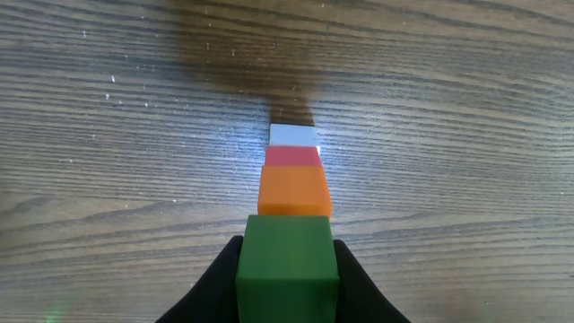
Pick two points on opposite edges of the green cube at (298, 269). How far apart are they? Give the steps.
True size: about 2.6 cm
Opposite edges: (238, 269), (336, 269)
Size in pixels = 336 - 238 = 98 px
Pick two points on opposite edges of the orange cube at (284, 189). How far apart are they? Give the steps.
True size: about 2.6 cm
Opposite edges: (260, 189), (328, 191)
Size in pixels = sqrt((328 - 260)^2 + (191 - 189)^2) = 68 px
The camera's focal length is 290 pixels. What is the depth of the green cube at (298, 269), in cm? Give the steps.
Depth = focal length * true size / size in pixels = 290 * 2.6 / 98 = 7.7 cm
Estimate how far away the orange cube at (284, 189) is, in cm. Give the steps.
Depth = focal length * true size / size in pixels = 290 * 2.6 / 68 = 11.1 cm
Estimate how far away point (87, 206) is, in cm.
19.2
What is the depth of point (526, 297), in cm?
25.2
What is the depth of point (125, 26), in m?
0.141
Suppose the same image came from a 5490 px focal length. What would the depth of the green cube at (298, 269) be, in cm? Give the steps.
Depth = focal length * true size / size in pixels = 5490 * 2.6 / 98 = 145.7 cm
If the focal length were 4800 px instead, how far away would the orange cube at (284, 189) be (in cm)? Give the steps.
Depth = focal length * true size / size in pixels = 4800 * 2.6 / 68 = 183.5 cm
